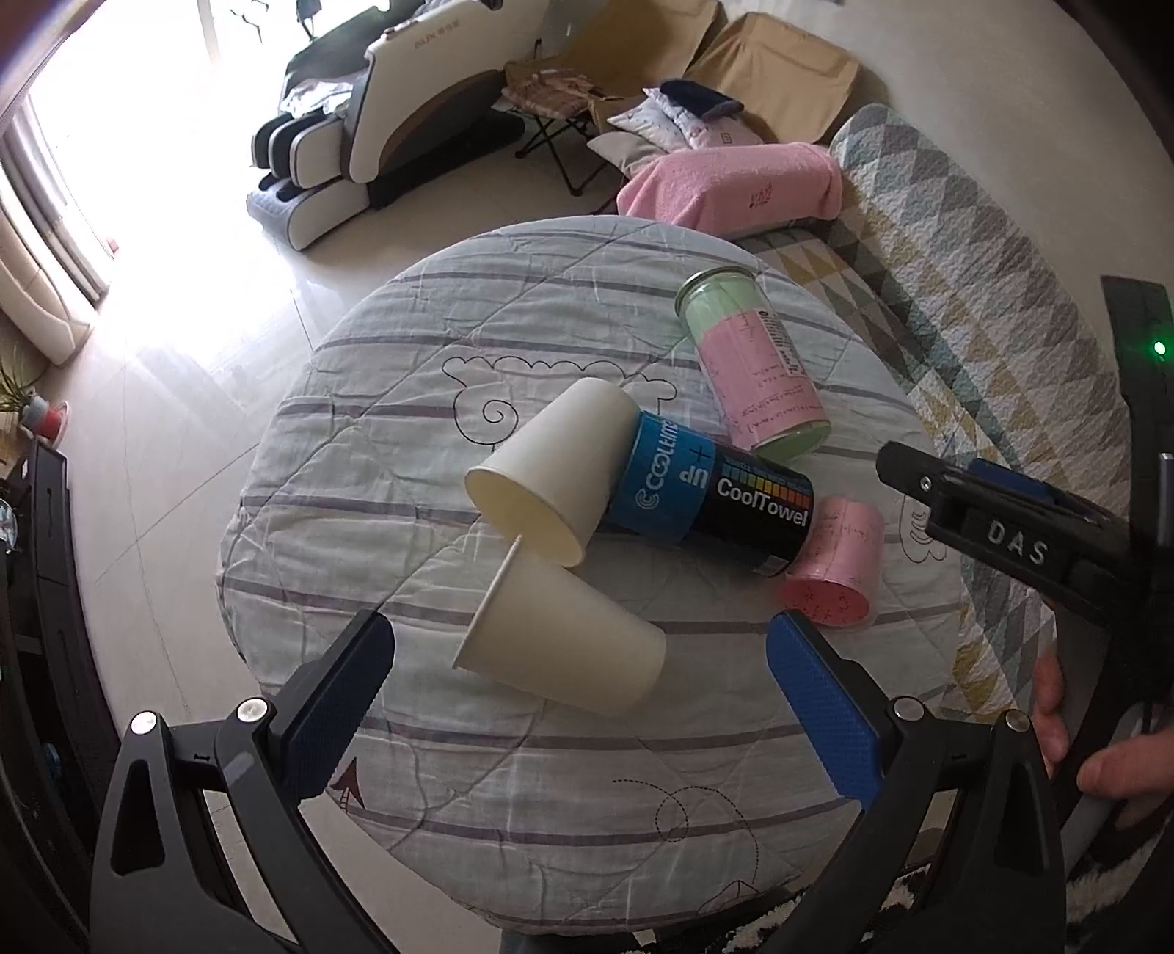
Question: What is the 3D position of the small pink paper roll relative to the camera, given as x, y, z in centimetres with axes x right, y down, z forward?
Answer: (13.5, 5.0, 20.6)

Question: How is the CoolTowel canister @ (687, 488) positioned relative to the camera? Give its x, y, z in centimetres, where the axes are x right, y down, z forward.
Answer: (5.4, 0.3, 21.8)

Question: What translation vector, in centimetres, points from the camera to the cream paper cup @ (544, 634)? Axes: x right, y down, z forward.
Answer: (-1.4, 6.4, 18.2)

